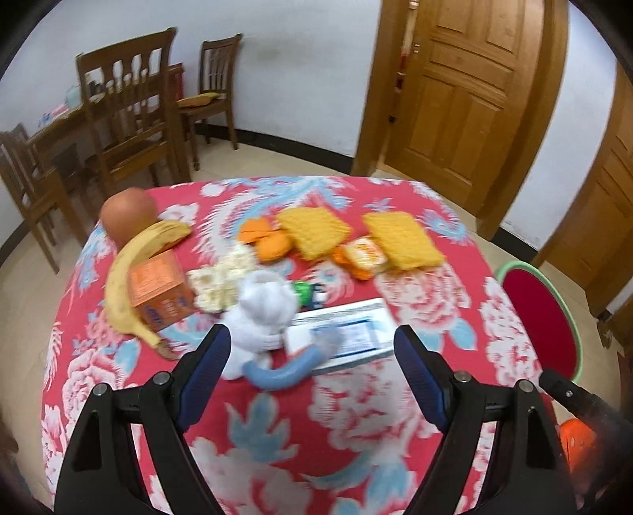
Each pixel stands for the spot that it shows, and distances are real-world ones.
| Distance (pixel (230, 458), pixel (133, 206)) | 25.8 cm |
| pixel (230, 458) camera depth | 12.5 cm |
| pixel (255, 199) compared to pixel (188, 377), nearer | pixel (188, 377) |
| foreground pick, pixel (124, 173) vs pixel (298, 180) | pixel (298, 180) |
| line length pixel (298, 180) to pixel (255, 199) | 8.1 cm |
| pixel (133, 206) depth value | 20.8 cm |
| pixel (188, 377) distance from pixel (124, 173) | 106.9 cm |
